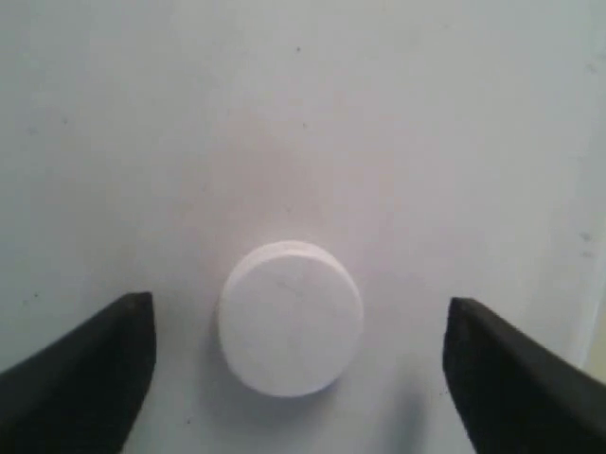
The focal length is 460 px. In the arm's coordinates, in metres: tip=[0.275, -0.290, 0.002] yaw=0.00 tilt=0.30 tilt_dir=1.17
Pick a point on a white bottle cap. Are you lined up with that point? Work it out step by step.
White bottle cap: pixel (291, 321)
Spot straight below the gripper: (305, 324)
Error right in the picture ≈ -0.004 m
Error up in the picture ≈ 0.001 m
Picture right, in the arm's axes = (cos(yaw), sin(yaw)) = (cos(0.00), sin(0.00)) = (1.000, 0.000)
Picture up, in the arm's axes = (-sin(yaw), cos(yaw)) = (0.000, 1.000)
Move = error right × picture right + error up × picture up = -0.004 × (1.000, 0.000) + 0.001 × (0.000, 1.000) = (-0.004, 0.001) m
New position = tip + move = (0.275, -0.290) + (-0.004, 0.001) = (0.271, -0.289) m
Length of the move = √((-0.004)² + 0.001²) = 0.004 m
Lined up (within 0.02 m)? 0.004 < 0.02, so yes
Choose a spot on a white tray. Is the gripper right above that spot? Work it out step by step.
White tray: pixel (285, 113)
Spot straight below the gripper: (305, 324)
Error right in the picture ≈ -0.005 m
Error up in the picture ≈ 0.056 m
Picture right, in the arm's axes = (cos(yaw), sin(yaw)) = (cos(0.00), sin(0.00)) = (1.000, 0.000)
Picture up, in the arm's axes = (-sin(yaw), cos(yaw)) = (0.000, 1.000)
Move = error right × picture right + error up × picture up = -0.005 × (1.000, 0.000) + 0.056 × (0.000, 1.000) = (-0.005, 0.056) m
New position = tip + move = (0.275, -0.290) + (-0.005, 0.056) = (0.270, -0.234) m
Length of the move = √((-0.005)² + 0.056²) = 0.056 m
Lined up (within 0.02 m)? 0.056 ≥ 0.02, so no
